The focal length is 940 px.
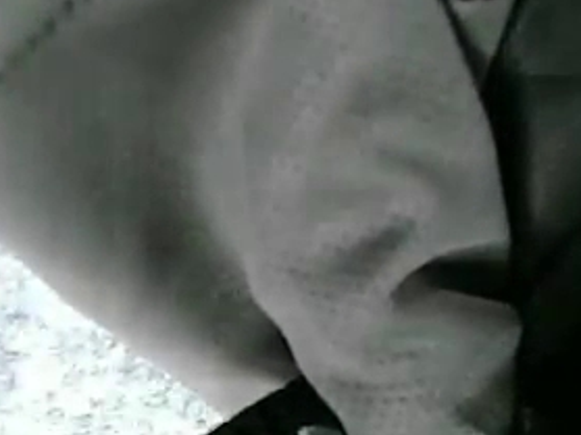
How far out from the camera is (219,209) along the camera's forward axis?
11.3 cm

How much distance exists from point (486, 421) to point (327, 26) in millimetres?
48

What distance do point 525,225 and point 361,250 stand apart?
37 millimetres

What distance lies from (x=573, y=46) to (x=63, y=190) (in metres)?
0.07

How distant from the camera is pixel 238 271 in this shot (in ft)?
0.39

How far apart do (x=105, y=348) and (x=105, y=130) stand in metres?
0.05

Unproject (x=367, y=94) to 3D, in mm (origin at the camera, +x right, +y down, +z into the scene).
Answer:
(8, -13, 100)

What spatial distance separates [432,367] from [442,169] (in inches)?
0.87

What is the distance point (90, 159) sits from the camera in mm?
109

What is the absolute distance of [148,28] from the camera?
103mm

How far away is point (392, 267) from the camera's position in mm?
104

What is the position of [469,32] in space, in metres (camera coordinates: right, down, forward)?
(0.021, -0.022, 0.112)

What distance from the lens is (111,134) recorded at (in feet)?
0.35

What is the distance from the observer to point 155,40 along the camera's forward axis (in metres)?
0.10

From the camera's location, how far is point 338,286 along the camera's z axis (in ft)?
0.34

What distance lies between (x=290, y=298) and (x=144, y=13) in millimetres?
34

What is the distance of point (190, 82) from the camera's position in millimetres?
106

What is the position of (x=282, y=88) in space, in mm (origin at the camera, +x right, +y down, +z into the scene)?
(-1, -14, 102)
